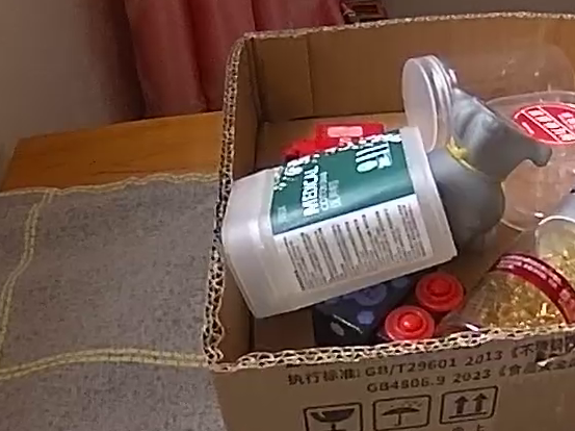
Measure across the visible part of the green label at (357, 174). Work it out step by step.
True size ≈ 5.3 cm
Edges: (272, 200), (404, 161)
Apparent size = sqrt((404 - 272)^2 + (200 - 161)^2) = 138 px
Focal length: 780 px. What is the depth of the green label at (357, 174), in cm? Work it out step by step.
Distance = focal length * true size / apparent size = 780 * 5.3 / 138 = 30.0 cm
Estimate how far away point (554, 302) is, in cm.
27.7
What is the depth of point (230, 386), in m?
0.255
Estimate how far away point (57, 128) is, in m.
0.619
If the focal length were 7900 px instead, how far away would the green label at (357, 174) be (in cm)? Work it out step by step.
Distance = focal length * true size / apparent size = 7900 * 5.3 / 138 = 303.4 cm
